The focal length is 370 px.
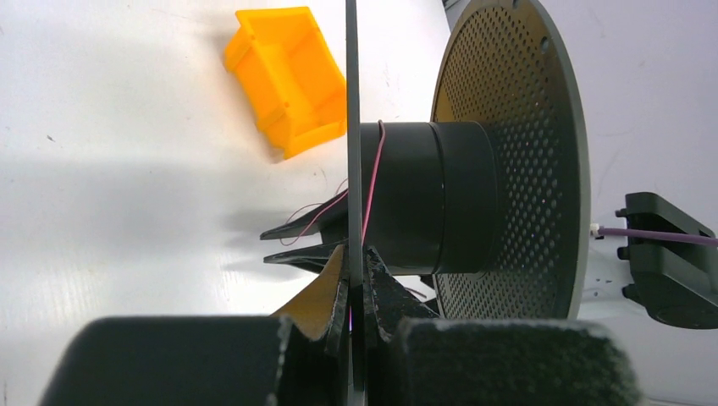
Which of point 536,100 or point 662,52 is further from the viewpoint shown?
point 662,52

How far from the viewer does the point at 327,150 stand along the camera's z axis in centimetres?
57.1

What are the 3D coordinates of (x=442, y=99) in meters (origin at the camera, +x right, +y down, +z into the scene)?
(0.048, -0.065, 0.223)

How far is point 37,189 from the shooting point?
337mm

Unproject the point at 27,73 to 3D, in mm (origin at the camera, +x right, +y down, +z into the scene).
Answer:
(-326, -130, 352)

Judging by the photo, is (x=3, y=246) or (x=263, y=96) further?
(x=263, y=96)

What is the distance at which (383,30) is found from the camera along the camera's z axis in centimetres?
74.1

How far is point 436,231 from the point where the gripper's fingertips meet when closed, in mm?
40

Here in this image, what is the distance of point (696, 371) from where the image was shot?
0.69 metres

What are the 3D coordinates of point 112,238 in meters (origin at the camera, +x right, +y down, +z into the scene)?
(-0.253, 0.031, 0.365)

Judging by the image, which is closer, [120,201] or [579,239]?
[579,239]

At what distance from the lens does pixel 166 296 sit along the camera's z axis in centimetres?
38.4

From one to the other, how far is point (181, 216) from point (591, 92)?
818mm

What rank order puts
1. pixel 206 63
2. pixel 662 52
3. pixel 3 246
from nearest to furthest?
pixel 3 246
pixel 206 63
pixel 662 52

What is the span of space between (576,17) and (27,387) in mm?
1036

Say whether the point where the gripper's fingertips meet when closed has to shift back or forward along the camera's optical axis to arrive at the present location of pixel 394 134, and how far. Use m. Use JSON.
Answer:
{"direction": "forward", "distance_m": 0.029}

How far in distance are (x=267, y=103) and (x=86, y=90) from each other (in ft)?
0.62

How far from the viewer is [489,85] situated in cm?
16.6

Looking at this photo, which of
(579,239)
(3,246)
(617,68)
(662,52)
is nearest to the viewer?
(579,239)

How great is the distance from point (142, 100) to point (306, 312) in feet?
1.43

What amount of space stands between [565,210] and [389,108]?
0.61 meters

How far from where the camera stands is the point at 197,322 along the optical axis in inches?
1.31

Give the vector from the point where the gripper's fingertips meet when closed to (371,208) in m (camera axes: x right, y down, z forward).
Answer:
(0.005, -0.018, 0.021)

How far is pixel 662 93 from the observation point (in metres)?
0.69

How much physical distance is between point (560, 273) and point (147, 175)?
415mm

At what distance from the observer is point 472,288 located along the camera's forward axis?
182 millimetres

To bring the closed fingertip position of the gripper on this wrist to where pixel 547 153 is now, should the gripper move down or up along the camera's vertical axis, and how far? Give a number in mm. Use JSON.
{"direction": "up", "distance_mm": 37}
